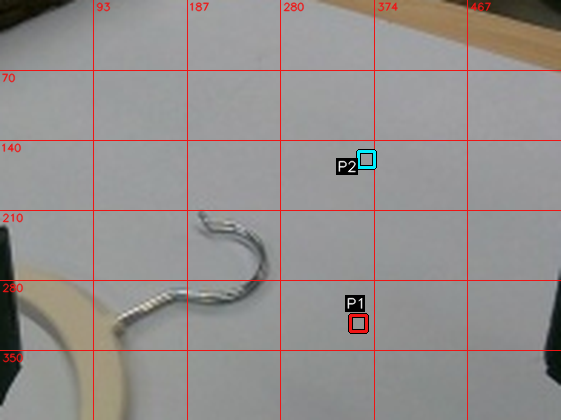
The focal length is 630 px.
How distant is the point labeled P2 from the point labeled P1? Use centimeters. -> Around 11.3 cm
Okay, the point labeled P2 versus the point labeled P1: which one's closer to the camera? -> The point labeled P1
